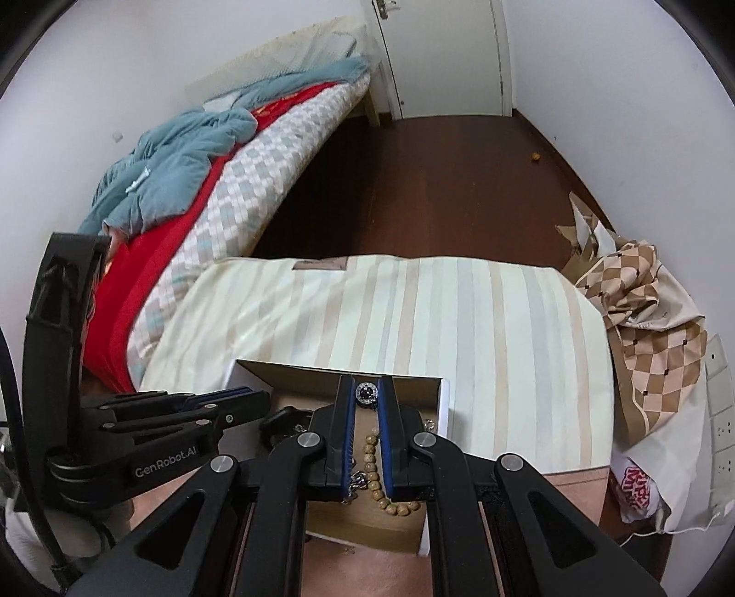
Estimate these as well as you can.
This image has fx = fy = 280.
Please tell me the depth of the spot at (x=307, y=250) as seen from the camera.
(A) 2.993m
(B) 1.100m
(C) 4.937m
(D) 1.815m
B
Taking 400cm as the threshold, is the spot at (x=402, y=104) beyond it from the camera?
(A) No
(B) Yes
A
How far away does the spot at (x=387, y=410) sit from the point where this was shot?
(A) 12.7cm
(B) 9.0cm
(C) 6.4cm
B
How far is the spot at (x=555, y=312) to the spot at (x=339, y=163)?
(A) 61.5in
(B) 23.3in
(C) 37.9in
A
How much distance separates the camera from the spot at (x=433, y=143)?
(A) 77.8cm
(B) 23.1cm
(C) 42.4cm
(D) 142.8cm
D
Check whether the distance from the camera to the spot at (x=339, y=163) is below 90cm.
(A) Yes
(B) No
B
